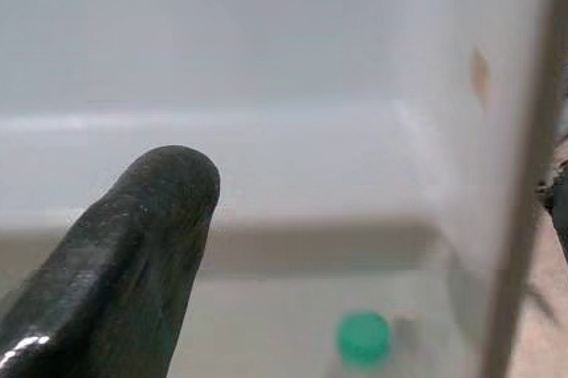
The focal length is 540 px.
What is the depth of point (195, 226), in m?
0.088
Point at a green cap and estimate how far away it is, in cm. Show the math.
Location: (363, 336)
Endpoints: (336, 339), (391, 339)
Apparent size = 391 - 336 = 55 px
True size ~ 2.7 cm
Distance = focal length * true size / apparent size = 540 * 2.7 / 55 = 26.5 cm
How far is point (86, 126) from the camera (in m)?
0.223
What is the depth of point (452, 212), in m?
0.195
